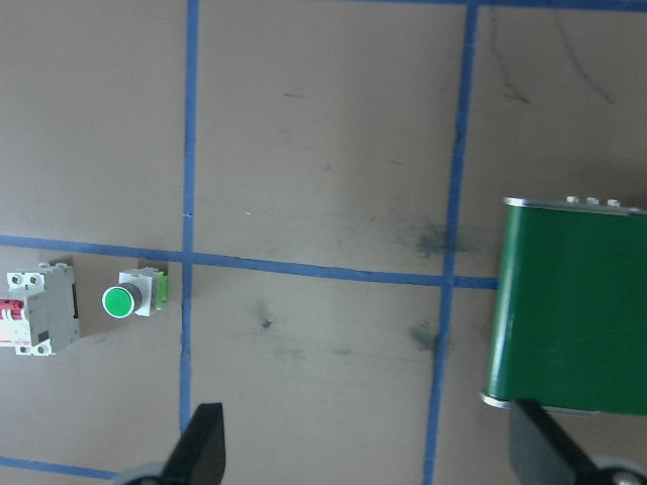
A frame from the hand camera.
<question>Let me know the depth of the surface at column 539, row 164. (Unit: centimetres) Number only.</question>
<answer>40.1</answer>
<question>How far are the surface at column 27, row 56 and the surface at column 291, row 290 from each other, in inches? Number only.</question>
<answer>12.9</answer>
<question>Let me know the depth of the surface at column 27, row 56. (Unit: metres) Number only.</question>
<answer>0.430</answer>
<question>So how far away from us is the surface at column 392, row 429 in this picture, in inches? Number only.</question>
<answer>17.6</answer>
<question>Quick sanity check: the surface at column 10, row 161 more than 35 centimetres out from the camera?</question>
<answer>yes</answer>
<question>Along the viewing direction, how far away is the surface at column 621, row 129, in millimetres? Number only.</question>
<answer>392</answer>
